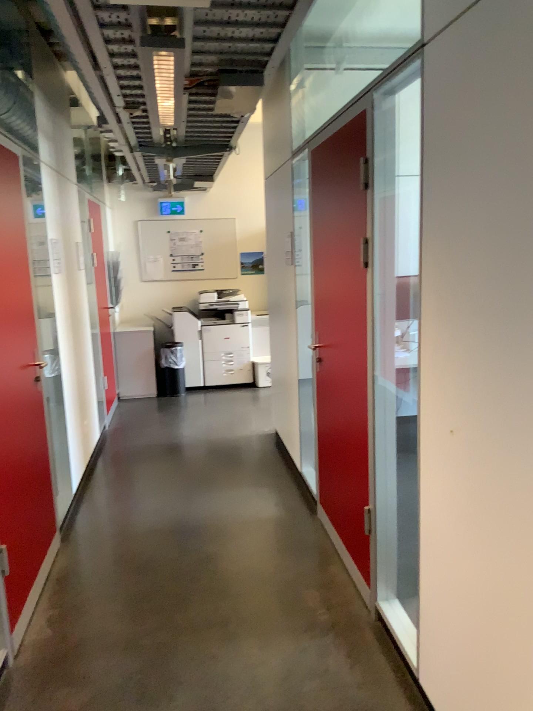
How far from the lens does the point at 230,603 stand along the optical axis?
106 inches

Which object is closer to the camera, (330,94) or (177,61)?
(177,61)

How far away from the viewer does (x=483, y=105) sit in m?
1.39

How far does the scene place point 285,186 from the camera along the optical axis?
405 centimetres

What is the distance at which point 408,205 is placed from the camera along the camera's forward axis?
227cm

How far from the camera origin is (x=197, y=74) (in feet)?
7.72

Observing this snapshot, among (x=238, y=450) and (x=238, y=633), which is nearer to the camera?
(x=238, y=633)

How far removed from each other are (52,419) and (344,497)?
5.58 feet

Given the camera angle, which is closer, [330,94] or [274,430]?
[330,94]

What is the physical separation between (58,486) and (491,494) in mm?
2670

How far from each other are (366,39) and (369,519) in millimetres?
3368

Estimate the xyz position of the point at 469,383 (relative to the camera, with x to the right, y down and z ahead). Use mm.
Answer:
(533, 93, 1540)

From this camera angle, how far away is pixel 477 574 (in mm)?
1559

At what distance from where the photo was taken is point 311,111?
3.64 metres

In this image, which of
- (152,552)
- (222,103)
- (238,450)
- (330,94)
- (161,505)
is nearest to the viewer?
(222,103)

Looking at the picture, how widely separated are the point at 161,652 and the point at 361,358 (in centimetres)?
145

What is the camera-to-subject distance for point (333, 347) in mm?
2789

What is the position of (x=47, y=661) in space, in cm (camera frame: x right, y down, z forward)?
(-87, 124, 234)

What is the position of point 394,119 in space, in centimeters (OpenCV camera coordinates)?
(48, -86, 221)

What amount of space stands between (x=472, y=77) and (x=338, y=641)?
2.10 metres

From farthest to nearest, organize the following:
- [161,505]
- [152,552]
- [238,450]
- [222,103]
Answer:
[238,450], [161,505], [152,552], [222,103]

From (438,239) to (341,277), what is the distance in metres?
0.96

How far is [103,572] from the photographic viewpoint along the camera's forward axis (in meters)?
2.99
